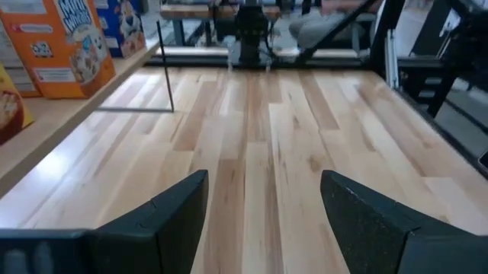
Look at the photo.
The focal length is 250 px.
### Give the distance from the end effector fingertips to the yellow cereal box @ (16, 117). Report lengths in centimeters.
22.2 cm

